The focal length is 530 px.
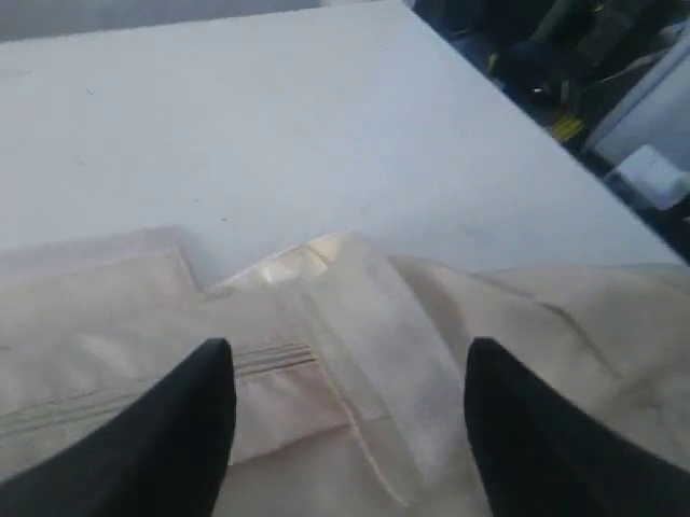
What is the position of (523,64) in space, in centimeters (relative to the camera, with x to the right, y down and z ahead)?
(47.0, -44.6, 139.7)

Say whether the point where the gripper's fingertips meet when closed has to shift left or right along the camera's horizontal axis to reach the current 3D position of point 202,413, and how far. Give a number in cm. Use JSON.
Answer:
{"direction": "left", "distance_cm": 2.7}

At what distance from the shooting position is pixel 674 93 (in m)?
1.480

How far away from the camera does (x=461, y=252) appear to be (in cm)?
39.8

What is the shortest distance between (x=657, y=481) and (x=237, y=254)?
28.9cm

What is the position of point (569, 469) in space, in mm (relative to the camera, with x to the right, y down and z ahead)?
(29, 31, 70)

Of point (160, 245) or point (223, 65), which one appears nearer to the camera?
point (160, 245)

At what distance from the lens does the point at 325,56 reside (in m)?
0.500

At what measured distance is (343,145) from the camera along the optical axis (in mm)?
428

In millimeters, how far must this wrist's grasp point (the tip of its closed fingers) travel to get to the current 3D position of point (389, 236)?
267

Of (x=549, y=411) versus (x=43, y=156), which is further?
(x=43, y=156)

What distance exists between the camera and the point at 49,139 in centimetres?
34.6

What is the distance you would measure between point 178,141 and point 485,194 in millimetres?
249

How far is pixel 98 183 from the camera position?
33.6 cm

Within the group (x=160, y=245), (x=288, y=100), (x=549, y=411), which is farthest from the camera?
(x=288, y=100)

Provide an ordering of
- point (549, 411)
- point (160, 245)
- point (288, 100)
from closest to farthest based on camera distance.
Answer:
point (549, 411) → point (160, 245) → point (288, 100)

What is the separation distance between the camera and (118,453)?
7.3 centimetres

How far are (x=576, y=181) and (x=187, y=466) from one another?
490 mm

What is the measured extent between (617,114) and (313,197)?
1.506 meters

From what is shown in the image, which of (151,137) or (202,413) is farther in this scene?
(151,137)

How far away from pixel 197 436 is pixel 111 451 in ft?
0.070

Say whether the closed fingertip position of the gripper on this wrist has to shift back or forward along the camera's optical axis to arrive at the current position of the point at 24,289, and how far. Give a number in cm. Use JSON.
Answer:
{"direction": "forward", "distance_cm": 16.3}

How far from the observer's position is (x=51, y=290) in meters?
0.286

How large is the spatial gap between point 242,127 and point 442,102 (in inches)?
8.23

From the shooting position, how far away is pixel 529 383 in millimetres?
94

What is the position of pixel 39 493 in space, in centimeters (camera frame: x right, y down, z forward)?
(-3.6, 3.1, 6.3)

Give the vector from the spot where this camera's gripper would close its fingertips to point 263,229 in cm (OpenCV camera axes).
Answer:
(-5.5, -3.5, 23.3)
